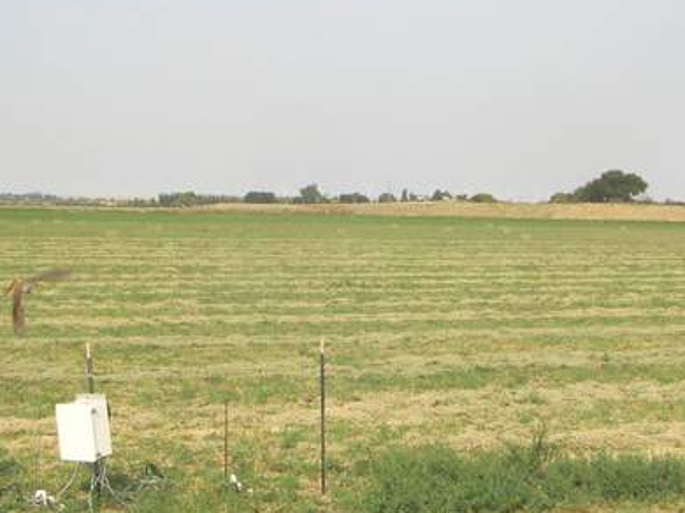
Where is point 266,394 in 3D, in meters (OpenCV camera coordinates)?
(-1.09, 1.96, 14.97)

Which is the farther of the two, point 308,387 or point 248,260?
point 248,260

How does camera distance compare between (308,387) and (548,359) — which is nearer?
(308,387)

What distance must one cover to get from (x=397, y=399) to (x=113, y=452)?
4587mm

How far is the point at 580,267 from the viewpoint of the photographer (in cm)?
3952

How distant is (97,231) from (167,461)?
5357cm

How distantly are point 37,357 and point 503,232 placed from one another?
186ft

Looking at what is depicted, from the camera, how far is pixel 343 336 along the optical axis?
825 inches

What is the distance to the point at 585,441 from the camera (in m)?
12.1

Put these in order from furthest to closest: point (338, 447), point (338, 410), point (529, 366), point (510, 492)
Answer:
point (529, 366), point (338, 410), point (338, 447), point (510, 492)

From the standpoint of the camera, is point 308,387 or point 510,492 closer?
point 510,492

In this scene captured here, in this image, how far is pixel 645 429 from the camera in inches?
504

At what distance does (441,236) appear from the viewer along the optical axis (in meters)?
64.6

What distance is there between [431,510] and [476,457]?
5.83ft

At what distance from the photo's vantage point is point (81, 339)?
20.2 meters

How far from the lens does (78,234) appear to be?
2294 inches

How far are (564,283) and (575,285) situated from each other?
60cm

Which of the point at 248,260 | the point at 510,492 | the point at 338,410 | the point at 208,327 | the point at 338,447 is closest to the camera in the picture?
the point at 510,492

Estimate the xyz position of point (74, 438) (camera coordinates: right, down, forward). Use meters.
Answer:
(-2.37, 1.60, 9.31)

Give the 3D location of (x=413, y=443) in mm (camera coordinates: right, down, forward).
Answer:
(809, 2122, 11931)

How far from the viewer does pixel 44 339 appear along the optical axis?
20.2 m

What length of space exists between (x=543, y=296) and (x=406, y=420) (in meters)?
16.7

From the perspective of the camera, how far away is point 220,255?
144 feet
